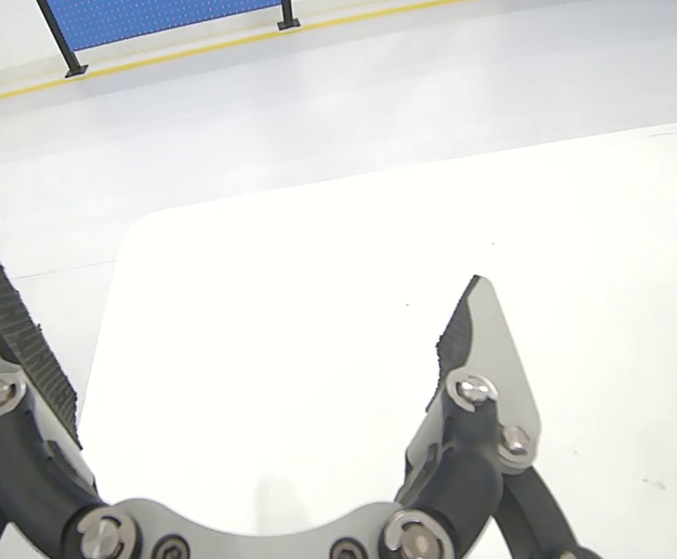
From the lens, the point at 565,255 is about 0.41 m away.
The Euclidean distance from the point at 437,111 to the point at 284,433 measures 1.86 m.
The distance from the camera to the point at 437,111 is 1.90 m.
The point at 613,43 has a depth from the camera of 2.18 m.
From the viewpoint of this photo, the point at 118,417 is 0.31 m away.
